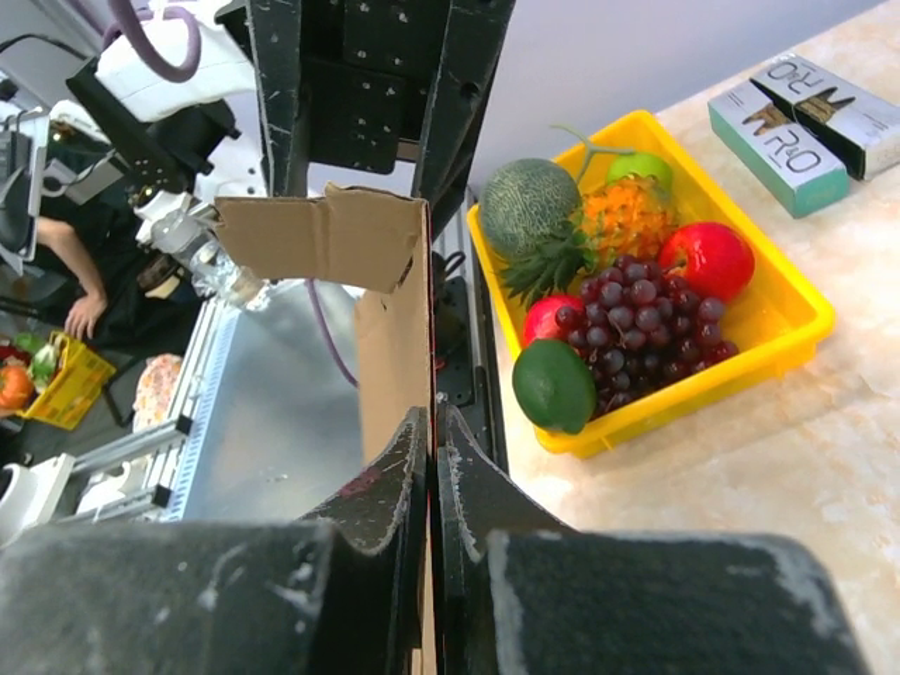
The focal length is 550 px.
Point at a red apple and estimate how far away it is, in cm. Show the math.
Pixel: (705, 252)
Opposite edges: (672, 235), (748, 281)
Size in pixels = √((748 − 672)² + (281 − 235)²) = 89 px
Real size ≈ 7.5 cm
Depth = focal length × real size / size in pixels = 550 × 7.5 / 89 = 46.3 cm
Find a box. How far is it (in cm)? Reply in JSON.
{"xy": [798, 169], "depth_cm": 51.4}
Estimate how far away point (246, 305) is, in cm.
97.7
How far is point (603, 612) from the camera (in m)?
0.031
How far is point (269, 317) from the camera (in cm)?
93.9
